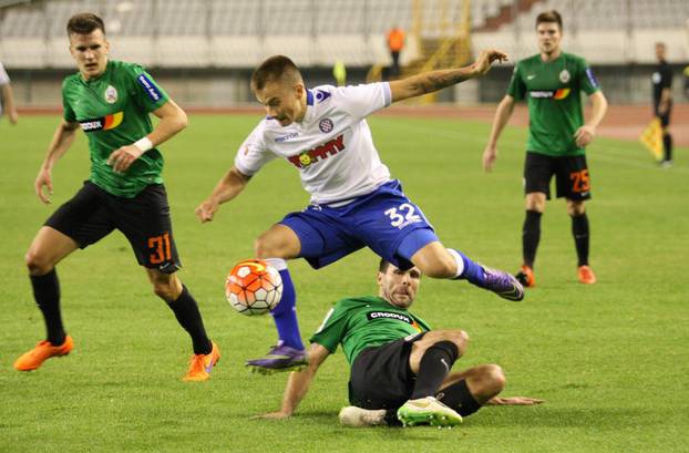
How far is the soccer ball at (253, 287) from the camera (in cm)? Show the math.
Edges: (224, 287), (283, 287)
True size ≈ 29.9 cm
Apparent size = 283 - 224 = 59 px
Focal length ≈ 2710 px
Distance from the camera = focal length · true size / apparent size = 2710 · 29.9 / 59 = 1373.4 cm
